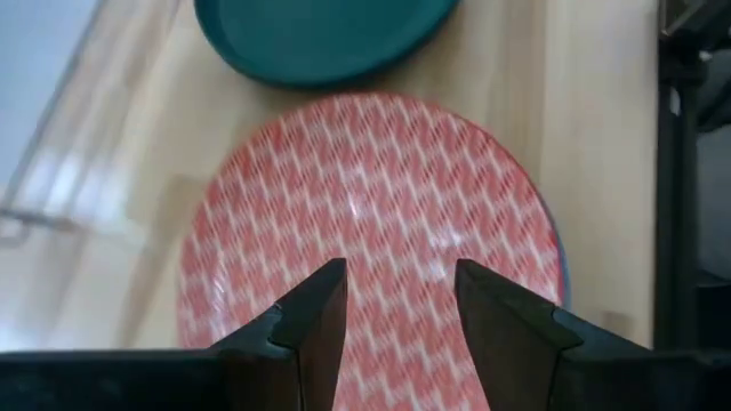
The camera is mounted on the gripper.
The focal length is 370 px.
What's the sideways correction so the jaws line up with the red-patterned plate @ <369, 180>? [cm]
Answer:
Roughly 1cm to the left for the red-patterned plate @ <369, 180>.
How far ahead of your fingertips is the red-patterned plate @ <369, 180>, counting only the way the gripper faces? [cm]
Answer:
Still 12cm.
